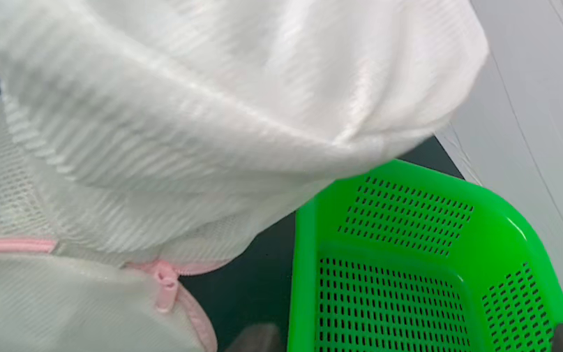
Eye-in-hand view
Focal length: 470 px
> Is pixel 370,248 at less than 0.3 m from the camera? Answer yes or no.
no
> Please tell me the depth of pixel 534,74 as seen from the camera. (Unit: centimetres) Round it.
The camera is 54 cm from pixel 534,74.
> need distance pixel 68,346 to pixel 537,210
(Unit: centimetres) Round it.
Somewhere around 53 cm.
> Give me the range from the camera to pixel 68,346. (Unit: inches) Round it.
That's 9 in.
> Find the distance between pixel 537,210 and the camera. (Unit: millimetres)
Around 573 mm.
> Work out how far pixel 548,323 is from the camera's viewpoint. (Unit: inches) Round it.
The depth is 17 in.
